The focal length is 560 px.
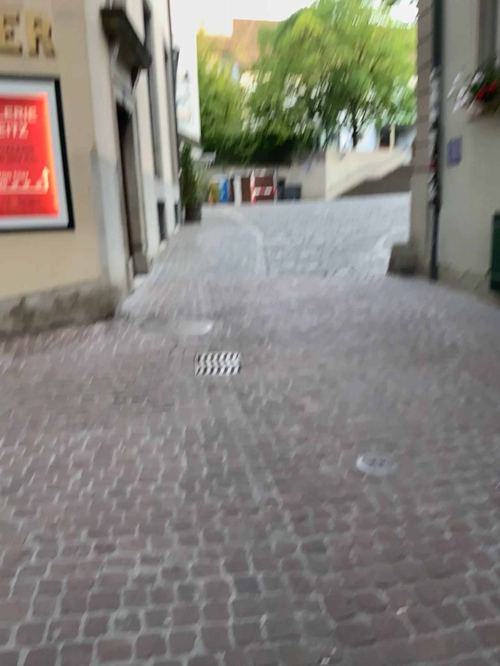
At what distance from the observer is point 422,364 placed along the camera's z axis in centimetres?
428

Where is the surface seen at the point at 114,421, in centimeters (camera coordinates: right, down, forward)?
(-84, 55, 342)

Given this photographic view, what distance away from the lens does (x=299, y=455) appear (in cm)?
299

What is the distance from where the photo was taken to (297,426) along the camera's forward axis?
3.33 metres

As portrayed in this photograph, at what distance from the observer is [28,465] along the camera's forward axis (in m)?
2.85

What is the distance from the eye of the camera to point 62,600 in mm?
1938

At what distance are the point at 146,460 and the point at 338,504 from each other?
3.40 ft

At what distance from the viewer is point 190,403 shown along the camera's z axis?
372cm

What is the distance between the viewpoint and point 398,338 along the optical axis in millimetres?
4926

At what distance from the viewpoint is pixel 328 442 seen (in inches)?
123

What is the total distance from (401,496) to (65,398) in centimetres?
234

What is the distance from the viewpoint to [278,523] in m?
2.40

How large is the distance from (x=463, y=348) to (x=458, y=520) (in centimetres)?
247

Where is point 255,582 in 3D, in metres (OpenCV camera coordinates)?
(0.02, 0.92, 2.04)

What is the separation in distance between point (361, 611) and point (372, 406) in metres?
1.78

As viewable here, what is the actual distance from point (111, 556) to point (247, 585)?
0.54 m

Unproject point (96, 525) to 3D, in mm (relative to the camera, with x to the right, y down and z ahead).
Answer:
(-652, 821, 2354)

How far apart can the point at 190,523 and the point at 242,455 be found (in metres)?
0.66
